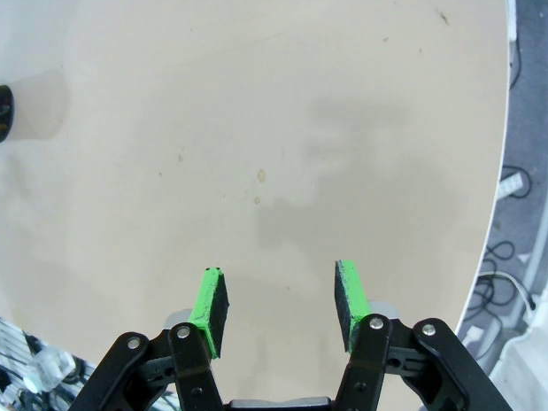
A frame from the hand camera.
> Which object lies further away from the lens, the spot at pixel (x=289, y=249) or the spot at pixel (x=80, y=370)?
spot at pixel (x=80, y=370)
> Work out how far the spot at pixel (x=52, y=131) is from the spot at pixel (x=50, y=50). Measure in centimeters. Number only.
10.2
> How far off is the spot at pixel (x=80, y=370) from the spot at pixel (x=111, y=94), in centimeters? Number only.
60.0
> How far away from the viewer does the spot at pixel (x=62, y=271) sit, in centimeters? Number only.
33.6
